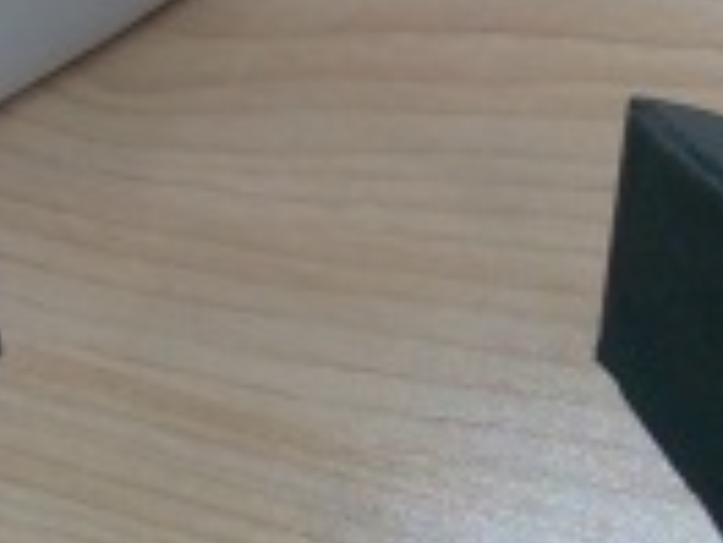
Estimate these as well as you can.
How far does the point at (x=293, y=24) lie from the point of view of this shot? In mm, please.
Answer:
193 mm
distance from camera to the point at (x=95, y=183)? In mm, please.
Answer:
179 mm
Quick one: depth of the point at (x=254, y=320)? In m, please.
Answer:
0.164 m
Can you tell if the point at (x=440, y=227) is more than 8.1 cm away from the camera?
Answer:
yep
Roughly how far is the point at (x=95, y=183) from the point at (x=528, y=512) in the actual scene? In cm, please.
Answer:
7.9 cm
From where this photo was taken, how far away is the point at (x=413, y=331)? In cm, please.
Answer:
16.1 cm
